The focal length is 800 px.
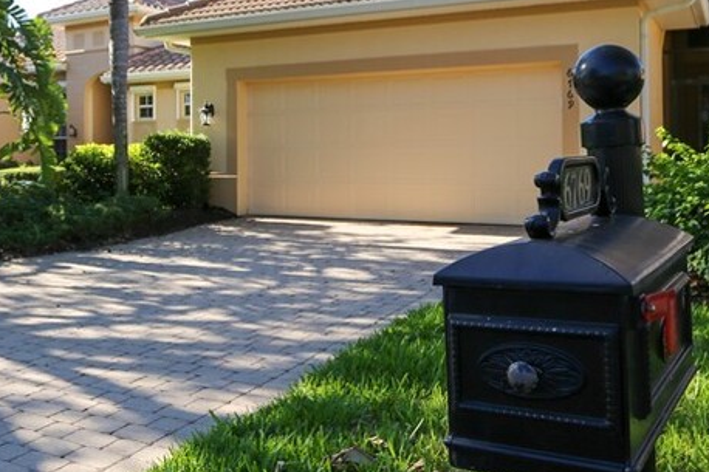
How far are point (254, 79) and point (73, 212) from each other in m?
4.25

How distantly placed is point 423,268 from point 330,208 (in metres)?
4.62

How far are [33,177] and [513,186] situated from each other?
7.60 metres

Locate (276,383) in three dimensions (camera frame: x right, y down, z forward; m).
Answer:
(-0.50, 0.89, 4.99)

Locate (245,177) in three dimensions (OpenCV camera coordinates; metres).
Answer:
(-1.93, -1.03, 13.96)

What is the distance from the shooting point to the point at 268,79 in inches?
530

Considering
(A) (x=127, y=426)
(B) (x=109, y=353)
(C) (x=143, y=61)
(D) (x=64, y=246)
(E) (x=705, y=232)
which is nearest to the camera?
(A) (x=127, y=426)

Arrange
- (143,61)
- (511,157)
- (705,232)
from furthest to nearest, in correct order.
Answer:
(143,61) > (511,157) > (705,232)

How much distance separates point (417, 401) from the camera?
14.2 feet

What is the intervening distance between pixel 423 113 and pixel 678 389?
1129cm

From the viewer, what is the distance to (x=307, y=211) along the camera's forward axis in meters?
13.6

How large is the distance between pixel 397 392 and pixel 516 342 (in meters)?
3.18

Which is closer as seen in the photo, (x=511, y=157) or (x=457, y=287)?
(x=457, y=287)

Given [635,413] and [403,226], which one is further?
[403,226]

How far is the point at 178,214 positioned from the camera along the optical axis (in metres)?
13.1

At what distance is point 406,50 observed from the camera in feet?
41.3

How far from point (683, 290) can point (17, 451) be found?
3.13 meters

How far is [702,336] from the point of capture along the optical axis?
5974 mm

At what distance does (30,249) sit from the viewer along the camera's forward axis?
32.2ft

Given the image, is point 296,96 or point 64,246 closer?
point 64,246

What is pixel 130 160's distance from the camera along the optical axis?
1279 centimetres

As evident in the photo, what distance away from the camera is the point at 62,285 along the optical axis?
310 inches

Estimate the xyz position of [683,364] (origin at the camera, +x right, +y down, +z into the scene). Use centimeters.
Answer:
(61, 24, 177)
